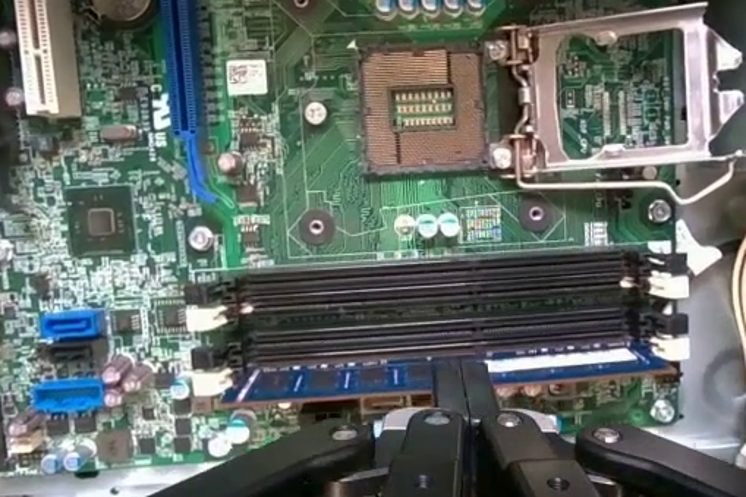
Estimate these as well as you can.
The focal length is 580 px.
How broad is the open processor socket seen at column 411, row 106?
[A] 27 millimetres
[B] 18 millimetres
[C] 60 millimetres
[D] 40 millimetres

[D] 40 millimetres

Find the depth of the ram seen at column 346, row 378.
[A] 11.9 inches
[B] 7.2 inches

[B] 7.2 inches

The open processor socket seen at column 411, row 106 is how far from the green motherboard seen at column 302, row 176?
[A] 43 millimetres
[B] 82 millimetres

[A] 43 millimetres

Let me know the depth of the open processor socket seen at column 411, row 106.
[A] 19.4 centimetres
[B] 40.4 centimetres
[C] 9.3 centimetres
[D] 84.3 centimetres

[A] 19.4 centimetres

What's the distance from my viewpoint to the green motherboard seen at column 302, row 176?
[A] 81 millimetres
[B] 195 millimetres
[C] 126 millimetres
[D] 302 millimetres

[B] 195 millimetres

